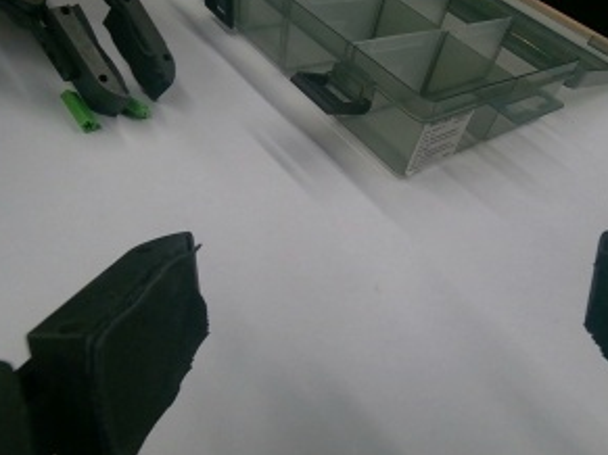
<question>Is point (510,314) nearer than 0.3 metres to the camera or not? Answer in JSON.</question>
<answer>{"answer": true}</answer>
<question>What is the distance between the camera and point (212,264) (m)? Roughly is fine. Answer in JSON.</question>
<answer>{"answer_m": 0.16}</answer>
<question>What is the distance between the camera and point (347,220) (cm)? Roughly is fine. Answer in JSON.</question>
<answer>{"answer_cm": 18}</answer>
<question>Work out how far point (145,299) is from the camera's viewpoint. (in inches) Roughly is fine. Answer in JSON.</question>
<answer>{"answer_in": 3}</answer>
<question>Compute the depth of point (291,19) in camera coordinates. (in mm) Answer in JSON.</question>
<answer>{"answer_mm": 221}</answer>
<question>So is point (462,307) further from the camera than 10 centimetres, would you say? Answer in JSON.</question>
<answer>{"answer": true}</answer>
